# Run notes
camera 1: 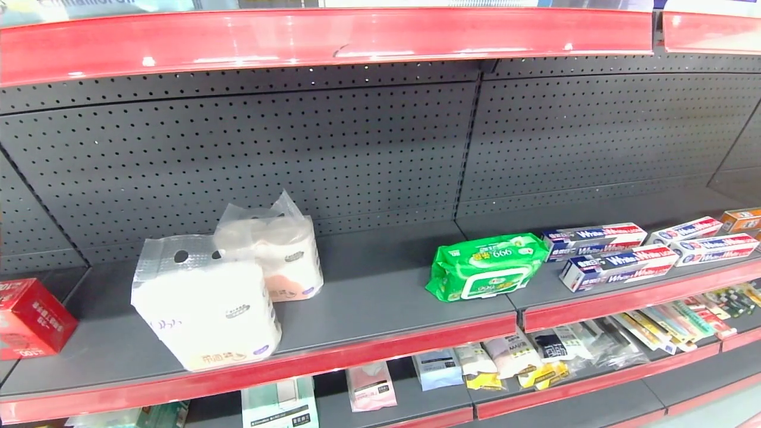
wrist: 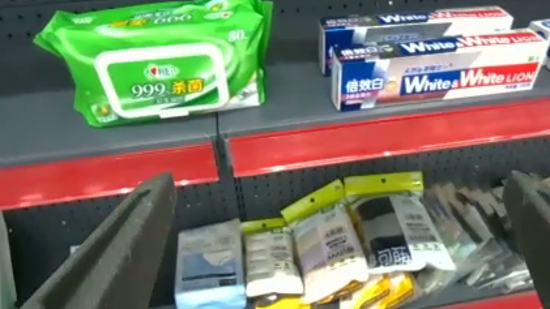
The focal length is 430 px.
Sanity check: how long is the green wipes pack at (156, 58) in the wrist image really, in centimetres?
approx. 18.0 centimeters
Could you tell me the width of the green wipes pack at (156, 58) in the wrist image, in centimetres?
approx. 10.7 centimeters
